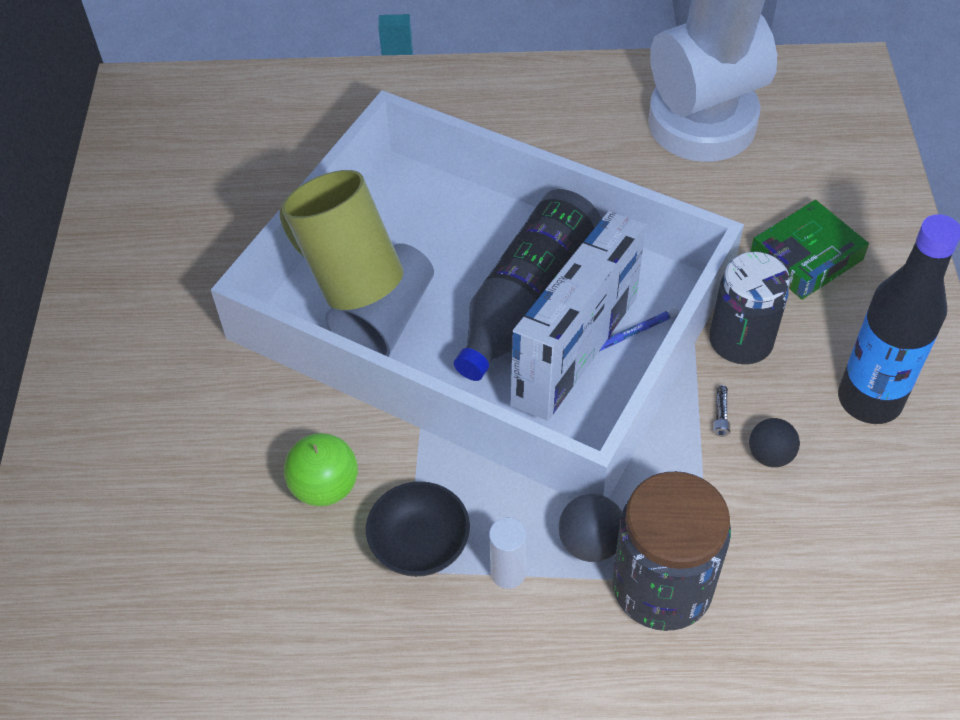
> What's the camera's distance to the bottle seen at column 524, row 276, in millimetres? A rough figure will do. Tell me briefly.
1135 mm, roughly.
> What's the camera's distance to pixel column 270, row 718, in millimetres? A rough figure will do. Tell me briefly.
970 mm, roughly.
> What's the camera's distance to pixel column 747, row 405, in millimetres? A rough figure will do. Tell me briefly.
1131 mm, roughly.
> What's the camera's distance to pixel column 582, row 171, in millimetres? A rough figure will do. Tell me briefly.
1204 mm, roughly.
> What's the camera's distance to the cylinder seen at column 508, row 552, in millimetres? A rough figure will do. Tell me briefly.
975 mm, roughly.
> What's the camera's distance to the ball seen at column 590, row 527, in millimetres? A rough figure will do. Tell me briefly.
1001 mm, roughly.
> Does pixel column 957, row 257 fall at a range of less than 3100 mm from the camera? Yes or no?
yes
